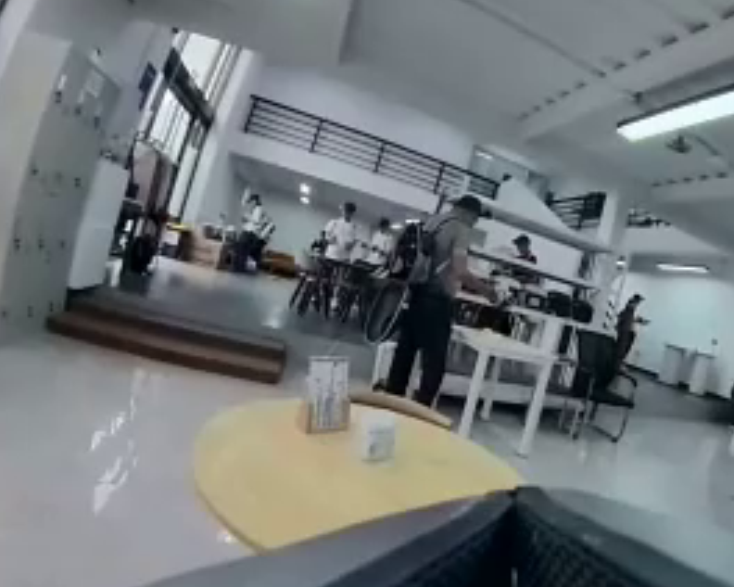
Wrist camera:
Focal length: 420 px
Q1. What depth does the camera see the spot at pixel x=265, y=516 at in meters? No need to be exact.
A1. About 0.5 meters.

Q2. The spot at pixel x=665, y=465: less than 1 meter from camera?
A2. No.

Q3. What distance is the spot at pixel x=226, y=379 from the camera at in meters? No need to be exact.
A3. Its depth is about 3.2 meters.

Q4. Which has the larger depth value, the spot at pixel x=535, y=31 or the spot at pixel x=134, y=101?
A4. The spot at pixel x=134, y=101, by depth.

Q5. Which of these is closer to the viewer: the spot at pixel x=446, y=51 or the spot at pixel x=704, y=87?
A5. The spot at pixel x=704, y=87 sits closer.

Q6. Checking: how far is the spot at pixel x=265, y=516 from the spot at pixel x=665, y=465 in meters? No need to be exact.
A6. About 3.6 meters apart.

